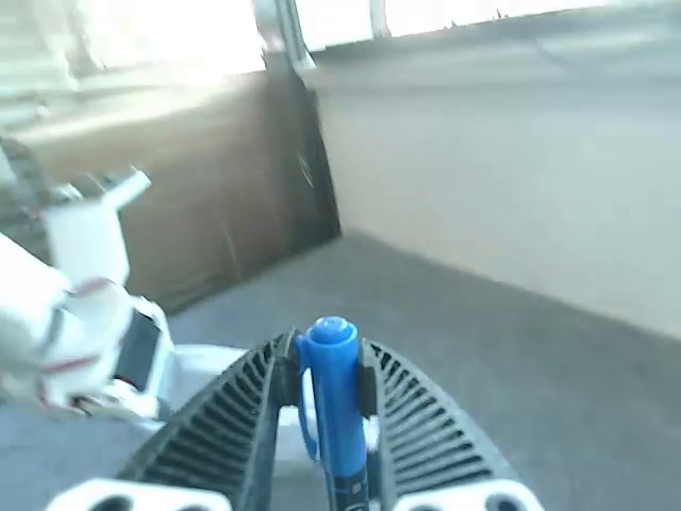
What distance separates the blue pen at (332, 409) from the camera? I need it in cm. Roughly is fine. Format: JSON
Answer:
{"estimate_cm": 12}
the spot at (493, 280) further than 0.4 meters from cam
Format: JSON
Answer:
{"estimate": true}
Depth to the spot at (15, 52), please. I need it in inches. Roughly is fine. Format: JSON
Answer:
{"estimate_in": 20}
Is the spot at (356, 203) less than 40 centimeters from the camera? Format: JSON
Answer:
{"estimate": false}
